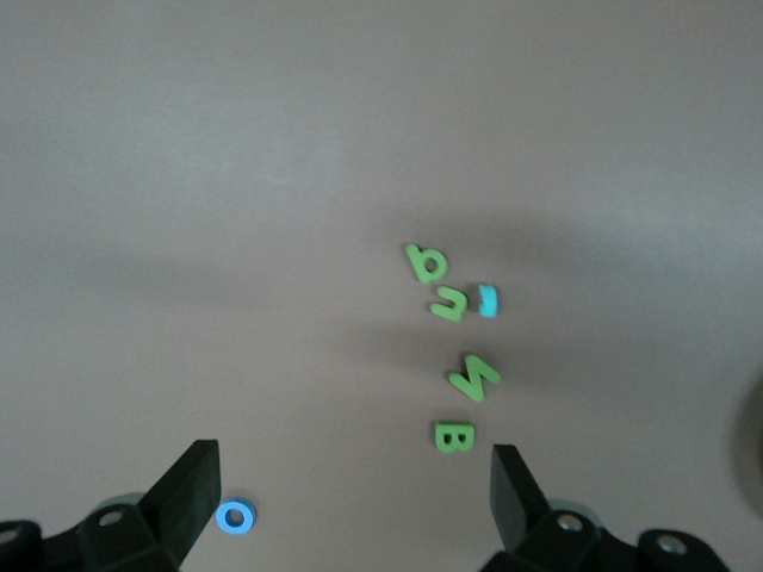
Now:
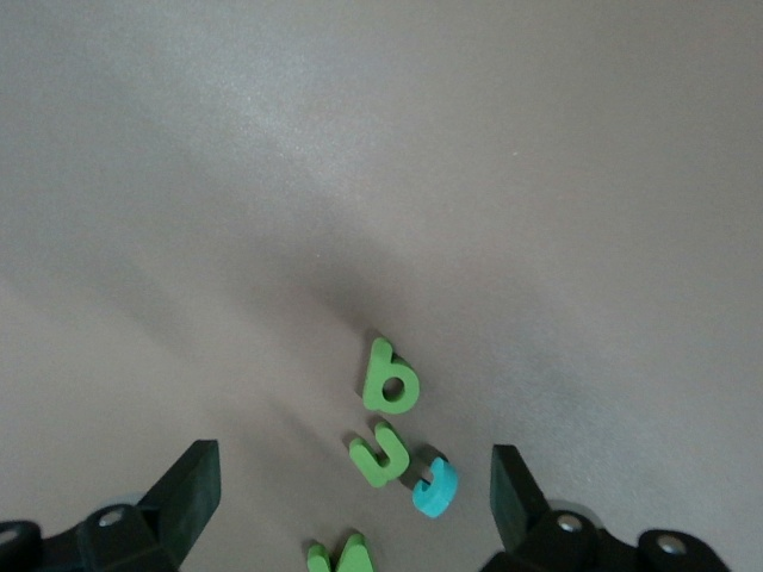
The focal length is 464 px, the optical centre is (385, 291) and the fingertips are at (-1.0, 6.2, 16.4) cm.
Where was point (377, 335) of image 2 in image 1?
[405, 244]
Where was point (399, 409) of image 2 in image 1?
[441, 272]
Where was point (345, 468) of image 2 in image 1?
[437, 323]
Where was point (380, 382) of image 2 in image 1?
[422, 266]
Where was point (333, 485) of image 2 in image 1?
[437, 335]
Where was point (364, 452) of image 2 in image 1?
[440, 307]
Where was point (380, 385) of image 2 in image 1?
[423, 267]
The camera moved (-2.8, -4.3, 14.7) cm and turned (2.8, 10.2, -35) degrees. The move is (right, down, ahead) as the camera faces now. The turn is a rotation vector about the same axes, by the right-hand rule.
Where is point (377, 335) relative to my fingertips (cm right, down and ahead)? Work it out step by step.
Same point in image 1: (405, 244)
Lens distortion: small
With the camera's turn undone = (405, 244) rotated by (-2.8, -10.2, 35) degrees = (344, 261)
Shift in y = 261 - 335 = -74 px
Pixels from centre = 261 - 291 = -30 px
Depth = (focal length · move down - pixels from centre · move ahead) / shift = (464 · (-4.3) - (-30) · 14.7) / (-74) = (-1995.2 - (-441)) / (-74) = -1554.2 / (-74) = 21.0 cm
Right of the camera = (x - centre x) · depth / focal length = (377 - 385) · 21.0 / 464 = -0.4 cm
Down from the camera = (y - centre y) · depth / focal length = (335 - 291) · 21.0 / 464 = 2.0 cm
From the fingertips = (right, down, depth) - fingertips = (-0.4, 2.0, 21.0) - (-1.0, 6.2, 16.4) = (0.6, -4.2, 4.6) cm
Between the fingers? no
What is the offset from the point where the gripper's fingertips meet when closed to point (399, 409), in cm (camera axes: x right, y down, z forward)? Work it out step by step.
Same point in image 1: (441, 272)
Lens distortion: small
With the camera's turn undone = (441, 272) rotated by (-2.8, -10.2, 35) degrees = (357, 304)
Shift in y = 304 - 409 = -105 px
Pixels from centre = 304 - 291 = 13 px
Depth = (focal length · move down - pixels from centre · move ahead) / shift = (464 · (-4.3) - 13 · 14.7) / (-105) = (-1995.2 - 191.1) / (-105) = -2186.3 / (-105) = 20.8 cm
Right of the camera = (x - centre x) · depth / focal length = (399 - 385) · 20.8 / 464 = 0.6 cm
Down from the camera = (y - centre y) · depth / focal length = (409 - 291) · 20.8 / 464 = 5.3 cm
From the fingertips = (right, down, depth) - fingertips = (0.6, 5.3, 20.8) - (-1.0, 6.2, 16.4) = (1.6, -0.9, 4.4) cm
Between the fingers? no
